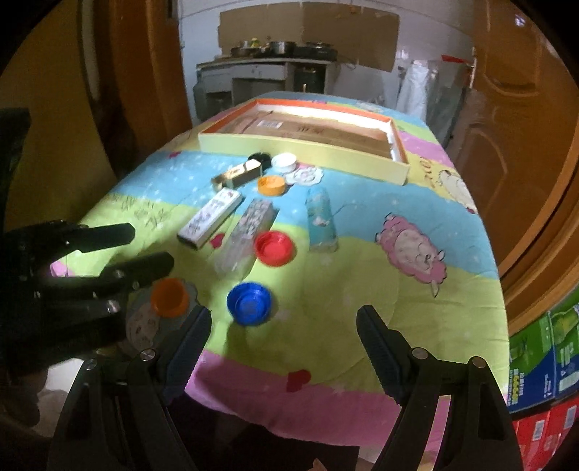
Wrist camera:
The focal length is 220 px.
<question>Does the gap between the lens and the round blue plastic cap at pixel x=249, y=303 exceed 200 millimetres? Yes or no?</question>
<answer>no</answer>
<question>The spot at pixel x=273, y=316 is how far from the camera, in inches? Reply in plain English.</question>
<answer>The depth of the spot at pixel x=273, y=316 is 5.9 inches.</answer>
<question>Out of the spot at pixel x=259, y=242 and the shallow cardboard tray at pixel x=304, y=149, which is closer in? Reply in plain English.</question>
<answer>Of the spot at pixel x=259, y=242 and the shallow cardboard tray at pixel x=304, y=149, the shallower in depth is the spot at pixel x=259, y=242.</answer>
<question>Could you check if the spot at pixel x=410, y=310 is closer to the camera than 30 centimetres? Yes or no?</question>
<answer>yes</answer>
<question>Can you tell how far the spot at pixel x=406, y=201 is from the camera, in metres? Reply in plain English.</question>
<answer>The spot at pixel x=406, y=201 is at a depth of 0.237 metres.</answer>
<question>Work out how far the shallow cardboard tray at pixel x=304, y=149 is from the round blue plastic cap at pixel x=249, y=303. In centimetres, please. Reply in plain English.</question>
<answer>The distance separating the shallow cardboard tray at pixel x=304, y=149 and the round blue plastic cap at pixel x=249, y=303 is roughly 20.2 centimetres.</answer>
